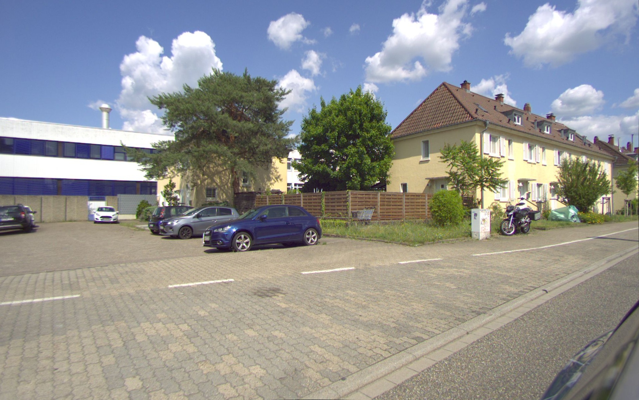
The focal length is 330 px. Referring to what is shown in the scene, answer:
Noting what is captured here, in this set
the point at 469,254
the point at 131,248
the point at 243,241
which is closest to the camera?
the point at 469,254

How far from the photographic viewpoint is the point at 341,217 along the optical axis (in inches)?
611

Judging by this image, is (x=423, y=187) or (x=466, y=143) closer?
(x=466, y=143)

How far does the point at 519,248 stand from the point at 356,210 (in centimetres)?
638

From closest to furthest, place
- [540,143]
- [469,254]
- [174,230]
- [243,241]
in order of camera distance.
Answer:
[469,254]
[243,241]
[174,230]
[540,143]

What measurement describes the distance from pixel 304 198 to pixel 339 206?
2834 mm

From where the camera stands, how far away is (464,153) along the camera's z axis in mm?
18708

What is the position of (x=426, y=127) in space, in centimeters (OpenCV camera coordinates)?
(808, -481, 2398)

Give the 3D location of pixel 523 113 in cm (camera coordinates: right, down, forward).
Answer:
(1662, -638, 2640)

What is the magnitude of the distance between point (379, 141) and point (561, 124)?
25.0 m

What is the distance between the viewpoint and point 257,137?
22.0 m

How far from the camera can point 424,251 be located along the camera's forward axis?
9.09 m

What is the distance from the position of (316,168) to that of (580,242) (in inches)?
668

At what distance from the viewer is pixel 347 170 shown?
959 inches

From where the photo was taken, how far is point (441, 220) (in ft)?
50.6

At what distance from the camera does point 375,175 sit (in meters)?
24.7

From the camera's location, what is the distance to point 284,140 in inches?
841

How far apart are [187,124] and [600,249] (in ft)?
64.1

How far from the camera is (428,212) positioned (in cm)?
1822

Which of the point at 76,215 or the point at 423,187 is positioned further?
the point at 76,215

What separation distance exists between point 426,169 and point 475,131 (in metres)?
4.20

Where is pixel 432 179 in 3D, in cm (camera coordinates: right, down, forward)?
(835, -113, 2350)

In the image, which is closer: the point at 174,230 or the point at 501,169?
the point at 174,230
